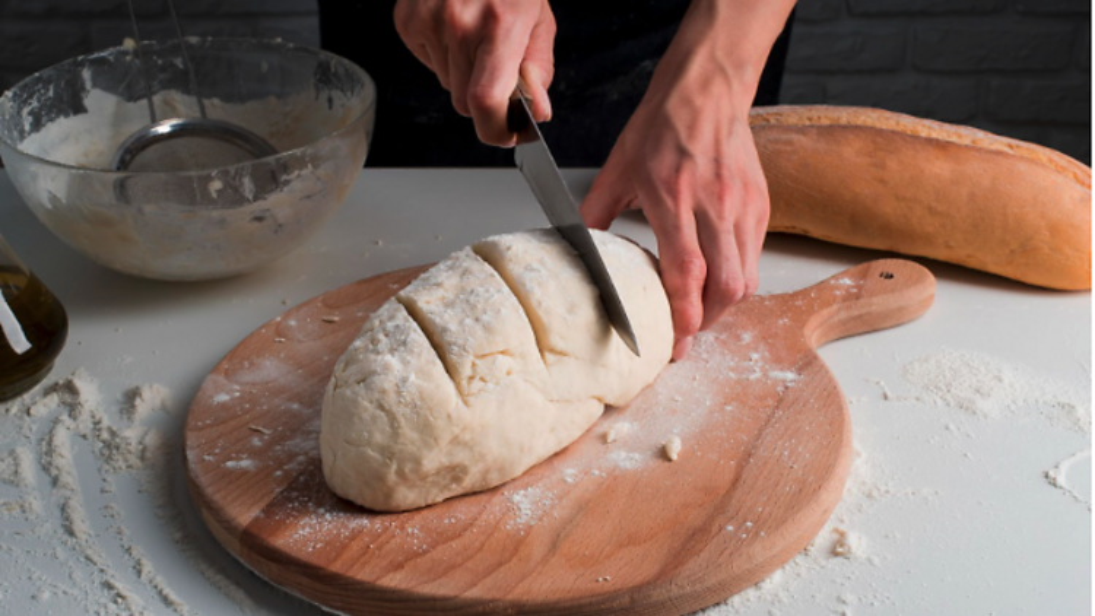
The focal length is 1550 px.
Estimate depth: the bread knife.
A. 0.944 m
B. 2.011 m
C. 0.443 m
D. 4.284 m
A
